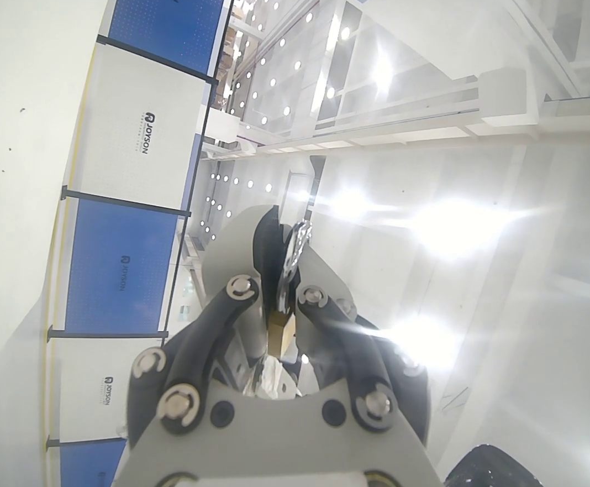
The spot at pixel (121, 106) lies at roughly 236 centimeters from the camera.
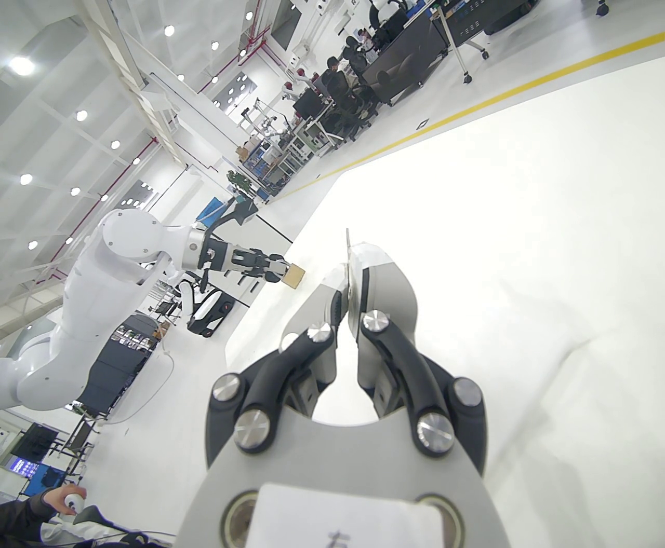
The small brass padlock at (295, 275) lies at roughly 52 centimeters from the camera.
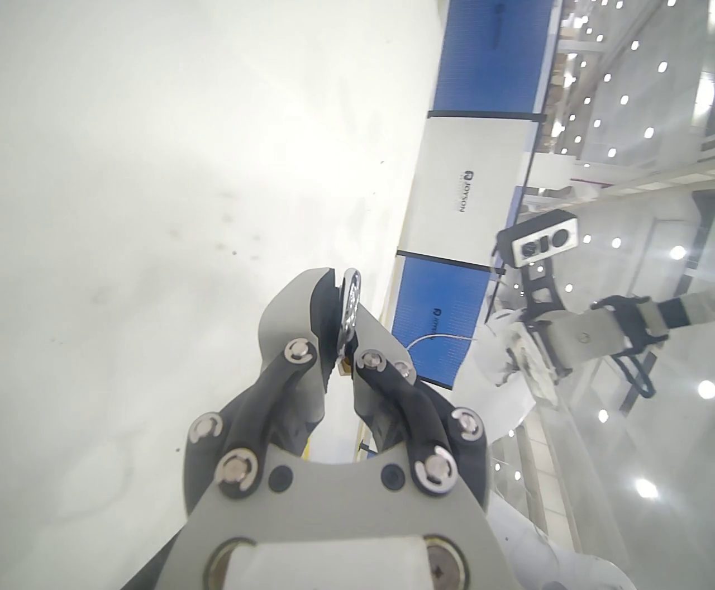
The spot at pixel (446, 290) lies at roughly 299 centimeters from the camera.
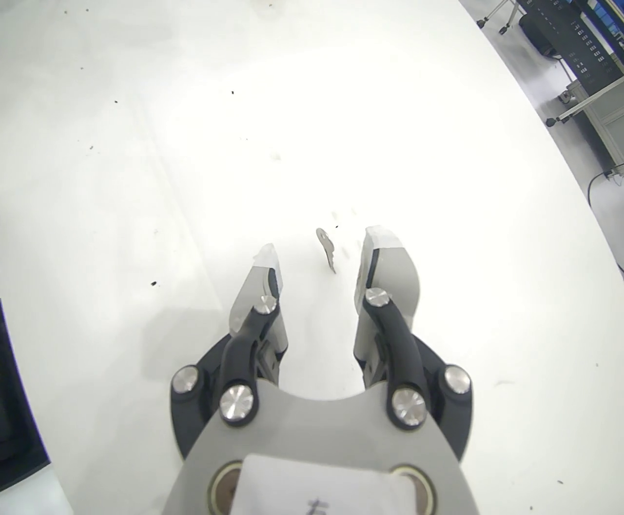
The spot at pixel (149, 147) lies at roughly 16 centimeters from the camera.
